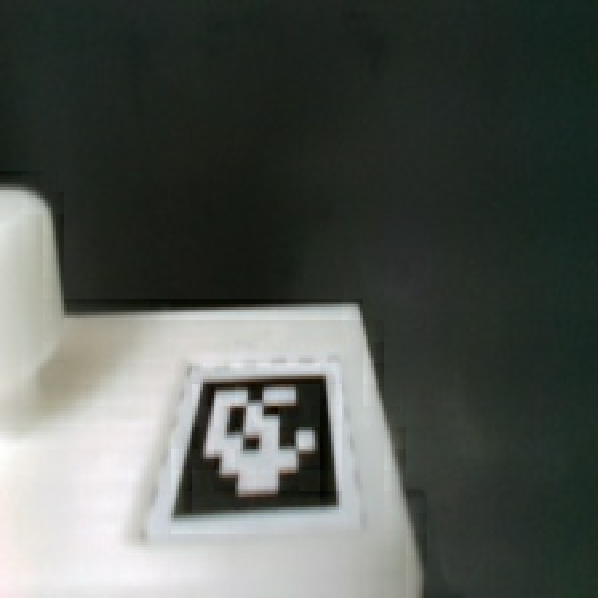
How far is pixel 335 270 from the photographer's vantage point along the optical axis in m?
0.134

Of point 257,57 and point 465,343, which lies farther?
point 465,343

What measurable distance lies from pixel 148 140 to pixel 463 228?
9.7 centimetres

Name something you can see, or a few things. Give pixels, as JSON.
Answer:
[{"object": "round knob", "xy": [22, 281]}, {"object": "black-and-white tag", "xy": [257, 441]}]

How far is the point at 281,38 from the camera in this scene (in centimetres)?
12.0

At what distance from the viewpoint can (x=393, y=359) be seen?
141 mm

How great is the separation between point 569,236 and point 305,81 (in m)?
0.089

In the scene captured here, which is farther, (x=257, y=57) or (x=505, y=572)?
(x=505, y=572)

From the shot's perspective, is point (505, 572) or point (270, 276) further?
point (505, 572)

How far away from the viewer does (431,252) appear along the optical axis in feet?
0.440

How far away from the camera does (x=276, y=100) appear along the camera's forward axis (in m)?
0.123

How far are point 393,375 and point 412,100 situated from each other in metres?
0.051

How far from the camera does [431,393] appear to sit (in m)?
0.144

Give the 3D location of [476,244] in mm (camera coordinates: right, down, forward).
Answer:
(55, -9, 134)

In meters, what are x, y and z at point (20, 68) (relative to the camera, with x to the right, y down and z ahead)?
(-0.080, -0.036, 0.119)

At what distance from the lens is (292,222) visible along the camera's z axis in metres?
0.131

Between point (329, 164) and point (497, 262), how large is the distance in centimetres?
5.7

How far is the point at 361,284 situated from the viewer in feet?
0.444
